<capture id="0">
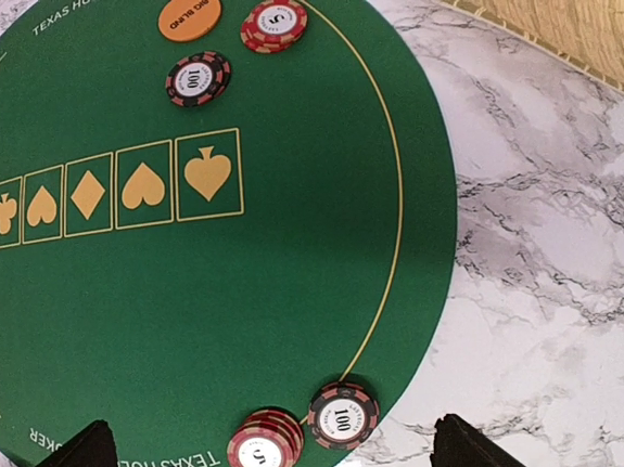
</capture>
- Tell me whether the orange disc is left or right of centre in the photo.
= left
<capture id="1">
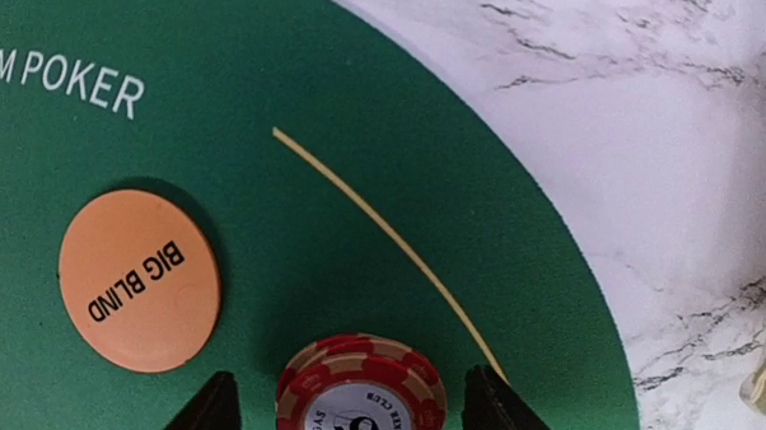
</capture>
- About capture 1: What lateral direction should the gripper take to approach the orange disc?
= left
